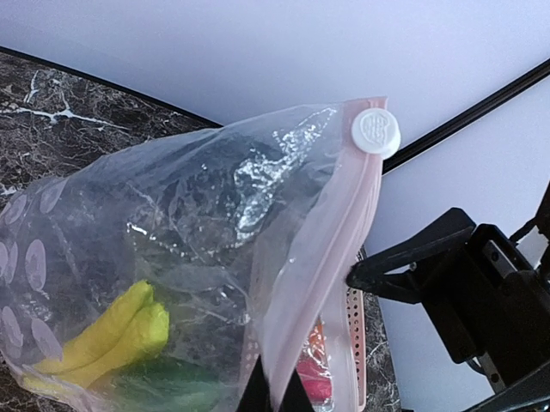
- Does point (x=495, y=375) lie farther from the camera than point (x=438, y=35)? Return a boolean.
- false
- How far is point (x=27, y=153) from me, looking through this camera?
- around 0.281 metres
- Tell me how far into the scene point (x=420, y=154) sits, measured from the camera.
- around 0.793 metres
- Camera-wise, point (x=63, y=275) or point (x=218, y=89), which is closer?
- point (x=63, y=275)
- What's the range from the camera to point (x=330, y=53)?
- around 0.488 metres
